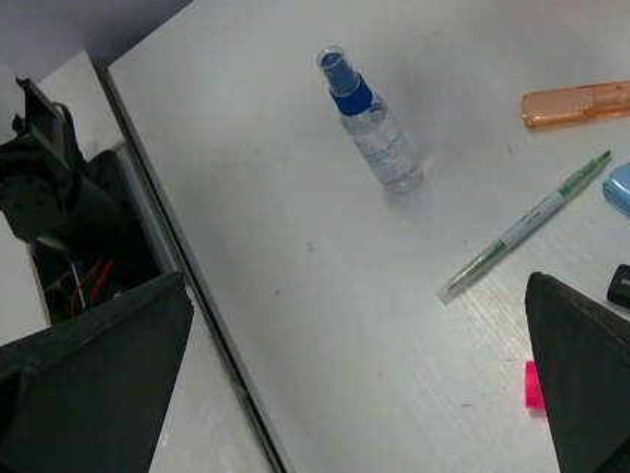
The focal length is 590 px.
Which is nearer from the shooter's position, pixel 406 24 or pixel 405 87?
pixel 405 87

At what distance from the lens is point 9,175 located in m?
0.421

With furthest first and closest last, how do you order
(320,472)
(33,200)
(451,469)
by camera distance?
(33,200)
(320,472)
(451,469)

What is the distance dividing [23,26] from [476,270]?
578 millimetres

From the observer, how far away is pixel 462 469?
32.0 cm

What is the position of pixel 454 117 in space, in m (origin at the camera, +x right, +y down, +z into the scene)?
(0.106, -0.090, 0.432)

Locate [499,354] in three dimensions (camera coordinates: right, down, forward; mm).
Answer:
(108, 69, 338)

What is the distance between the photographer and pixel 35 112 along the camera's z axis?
43.4cm

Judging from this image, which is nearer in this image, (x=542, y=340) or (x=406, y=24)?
(x=542, y=340)

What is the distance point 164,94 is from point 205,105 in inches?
2.50

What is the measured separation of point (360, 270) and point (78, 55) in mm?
490

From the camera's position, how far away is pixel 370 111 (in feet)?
1.160

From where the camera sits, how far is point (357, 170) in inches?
17.74

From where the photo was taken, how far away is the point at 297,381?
15.43 inches

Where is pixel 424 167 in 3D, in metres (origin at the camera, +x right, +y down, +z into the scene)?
(0.081, -0.050, 0.423)

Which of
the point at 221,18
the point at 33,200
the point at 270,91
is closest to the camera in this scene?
the point at 33,200

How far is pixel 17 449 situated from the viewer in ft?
0.281

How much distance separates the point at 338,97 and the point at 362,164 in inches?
4.41

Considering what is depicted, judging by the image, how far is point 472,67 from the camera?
1.465ft

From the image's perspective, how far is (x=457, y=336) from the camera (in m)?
0.354

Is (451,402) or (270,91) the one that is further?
(270,91)

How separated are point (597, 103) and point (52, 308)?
1.531 feet

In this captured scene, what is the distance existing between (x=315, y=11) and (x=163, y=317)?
494 millimetres
